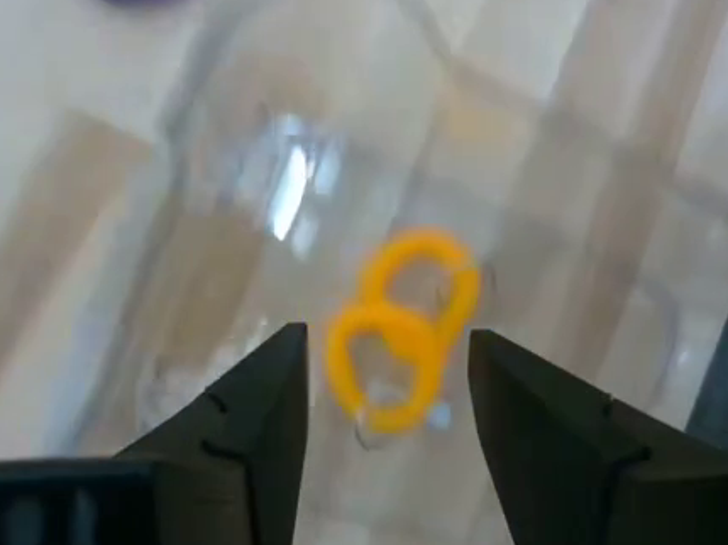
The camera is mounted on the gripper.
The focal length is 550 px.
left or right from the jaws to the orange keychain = Right.
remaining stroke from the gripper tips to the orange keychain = 12.0 centimeters.
